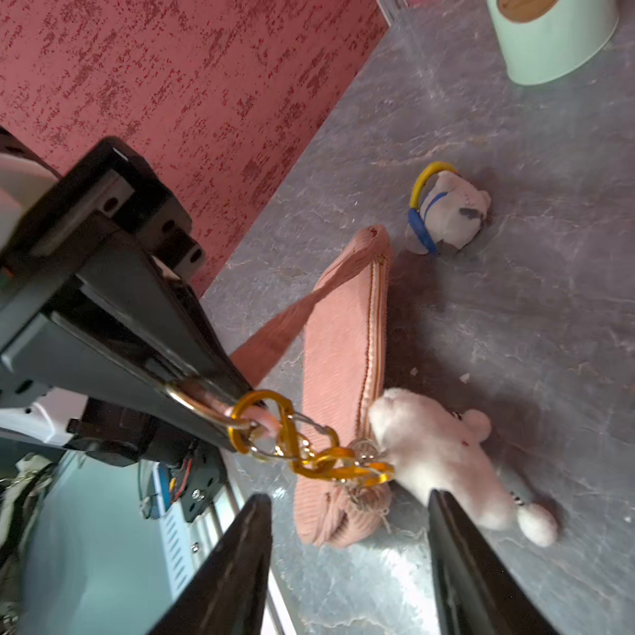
Prompt: After exchanging the positions of the orange-gold clip at (x=266, y=423) and the decoration at (x=443, y=451), would the camera see the decoration at (x=443, y=451) as the more distant of the two?
Response: no

Prompt: Of the two upright gridlines in a rule-of-thirds overlay, which one, right or left, is closer to the blue-and-yellow charm at (x=418, y=228)?
Response: right

Prompt: The arm must reach the blue-and-yellow charm at (x=418, y=228), starting from the orange-gold clip at (x=266, y=423); which direction across the image is that, left or right?
Response: right

Prompt: To make space for a caption beside the orange-gold clip at (x=266, y=423), away from the decoration at (x=443, y=451), should the image be padded on the left or right edge?
Response: left

